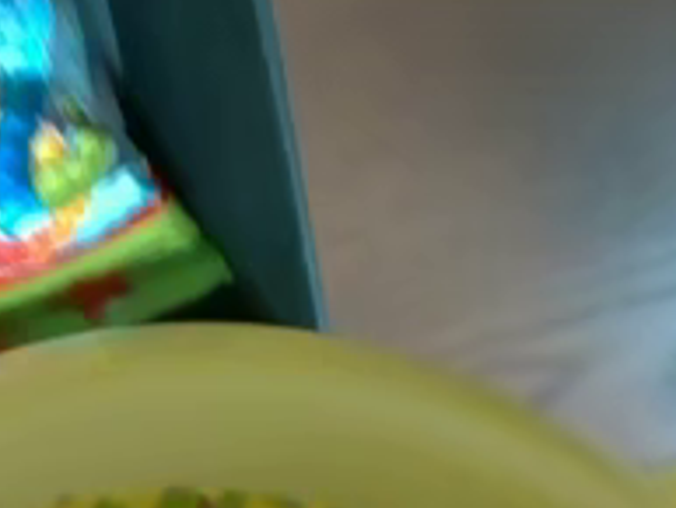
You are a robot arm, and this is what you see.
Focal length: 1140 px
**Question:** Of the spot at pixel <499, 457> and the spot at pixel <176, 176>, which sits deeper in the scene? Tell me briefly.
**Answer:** I think the spot at pixel <176, 176>.

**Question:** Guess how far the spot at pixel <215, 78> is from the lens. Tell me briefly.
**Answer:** About 21.6 cm from the camera.

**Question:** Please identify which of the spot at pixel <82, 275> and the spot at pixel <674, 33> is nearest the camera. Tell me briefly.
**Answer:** The spot at pixel <82, 275> is nearer the lens.

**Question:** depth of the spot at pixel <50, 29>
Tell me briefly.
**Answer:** Depth: 22.4 cm.

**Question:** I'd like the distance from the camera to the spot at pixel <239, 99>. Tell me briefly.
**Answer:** It's roughly 21.1 cm from the lens.

